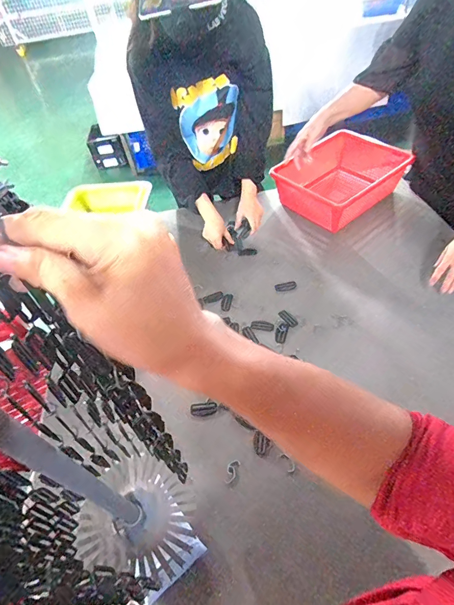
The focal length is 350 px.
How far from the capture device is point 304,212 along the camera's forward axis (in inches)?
45.31

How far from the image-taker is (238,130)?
3.455 ft

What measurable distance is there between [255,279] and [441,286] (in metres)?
0.493

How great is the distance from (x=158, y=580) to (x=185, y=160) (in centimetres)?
104.2

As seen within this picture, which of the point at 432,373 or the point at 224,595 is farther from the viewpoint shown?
the point at 432,373

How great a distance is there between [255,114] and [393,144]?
0.556 metres

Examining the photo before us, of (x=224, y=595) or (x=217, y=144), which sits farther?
(x=217, y=144)

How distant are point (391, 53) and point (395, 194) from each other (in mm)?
460

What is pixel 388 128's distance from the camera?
1190mm

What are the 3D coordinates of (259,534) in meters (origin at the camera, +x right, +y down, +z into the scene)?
(0.059, 0.421, 0.638)

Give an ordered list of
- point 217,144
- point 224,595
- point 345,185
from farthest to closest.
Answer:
point 345,185, point 217,144, point 224,595

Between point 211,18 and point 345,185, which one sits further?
point 345,185

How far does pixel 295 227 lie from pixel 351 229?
18.2 cm

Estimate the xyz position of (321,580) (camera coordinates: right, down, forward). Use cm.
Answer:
(16.0, 47.1, 59.6)

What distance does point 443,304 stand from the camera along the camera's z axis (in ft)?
3.052

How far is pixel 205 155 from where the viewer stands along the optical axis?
109.1cm

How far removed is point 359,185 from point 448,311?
60.8 centimetres

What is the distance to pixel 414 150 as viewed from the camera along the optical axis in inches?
47.56

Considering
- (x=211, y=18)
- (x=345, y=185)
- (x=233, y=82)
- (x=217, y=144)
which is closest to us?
(x=211, y=18)

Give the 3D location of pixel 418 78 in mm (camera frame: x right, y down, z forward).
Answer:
(521, -610, 961)

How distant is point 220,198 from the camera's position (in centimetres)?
122.1

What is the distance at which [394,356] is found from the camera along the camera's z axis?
88.4cm

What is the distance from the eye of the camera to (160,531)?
583mm
